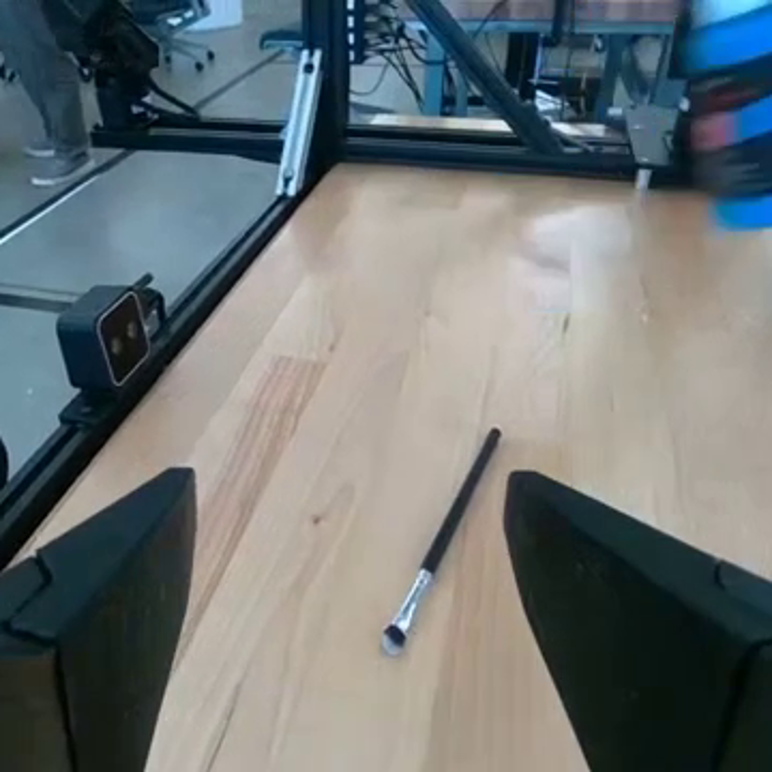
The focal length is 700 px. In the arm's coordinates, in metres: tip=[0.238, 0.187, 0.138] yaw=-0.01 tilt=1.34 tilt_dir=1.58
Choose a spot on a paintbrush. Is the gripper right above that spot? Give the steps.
Paintbrush: pixel (444, 539)
Spot straight below the gripper: below the image
Offset right in the image ≈ 0.045 m
Offset up in the image ≈ 0.132 m
Image right, in the arm's axes = (cos(yaw), sin(yaw)) = (cos(-0.01), sin(-0.01)) = (1.000, -0.010)
Image up, in the arm's axes = (-sin(yaw), cos(yaw)) = (0.010, 1.000)
Move = offset right · image right + offset up · image up = 0.045 · (1.000, -0.010) + 0.132 · (0.010, 1.000) = (0.046, 0.132) m
Target = tip + move = (0.238, 0.187) + (0.046, 0.132) = (0.284, 0.319) m
Length of the move = √(0.046² + 0.132²) = 0.140 m
Lined up (within 0.02 m)? 0.140 ≥ 0.02, so no
